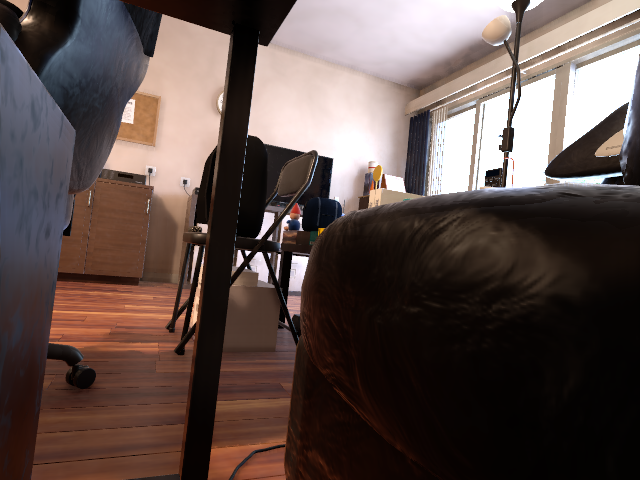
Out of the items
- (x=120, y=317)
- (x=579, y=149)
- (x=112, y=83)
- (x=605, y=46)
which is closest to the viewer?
(x=112, y=83)

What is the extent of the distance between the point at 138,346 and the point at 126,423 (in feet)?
2.16

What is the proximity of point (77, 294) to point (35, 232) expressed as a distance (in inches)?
100.08

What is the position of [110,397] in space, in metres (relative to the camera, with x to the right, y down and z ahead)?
(-0.530, 0.398, 1.014)

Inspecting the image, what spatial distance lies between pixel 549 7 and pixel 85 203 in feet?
12.38

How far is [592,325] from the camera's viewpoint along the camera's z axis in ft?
0.72

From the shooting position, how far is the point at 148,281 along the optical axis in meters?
3.56

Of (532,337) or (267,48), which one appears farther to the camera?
(267,48)

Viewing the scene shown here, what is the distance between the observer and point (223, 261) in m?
0.54

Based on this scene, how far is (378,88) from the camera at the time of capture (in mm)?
4483

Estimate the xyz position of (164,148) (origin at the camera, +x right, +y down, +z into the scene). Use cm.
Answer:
(-140.0, -82.4, 361.0)

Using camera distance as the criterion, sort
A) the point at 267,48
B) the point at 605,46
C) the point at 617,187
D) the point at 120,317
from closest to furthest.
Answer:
the point at 617,187 < the point at 120,317 < the point at 605,46 < the point at 267,48

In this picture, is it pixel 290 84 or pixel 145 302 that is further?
pixel 290 84

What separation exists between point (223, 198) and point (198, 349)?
0.20 meters

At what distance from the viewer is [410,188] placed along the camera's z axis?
446.1 cm

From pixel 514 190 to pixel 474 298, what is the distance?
91mm

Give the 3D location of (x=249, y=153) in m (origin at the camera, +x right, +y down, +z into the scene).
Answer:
(-0.279, -0.342, 1.585)

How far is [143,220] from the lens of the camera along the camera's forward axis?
314.6 centimetres

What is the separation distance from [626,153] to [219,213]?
1.541 feet

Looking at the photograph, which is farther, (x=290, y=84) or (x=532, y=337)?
(x=290, y=84)

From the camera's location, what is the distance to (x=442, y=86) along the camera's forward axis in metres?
4.05

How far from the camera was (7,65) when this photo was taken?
0.22 m

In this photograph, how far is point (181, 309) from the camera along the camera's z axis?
1.80 metres
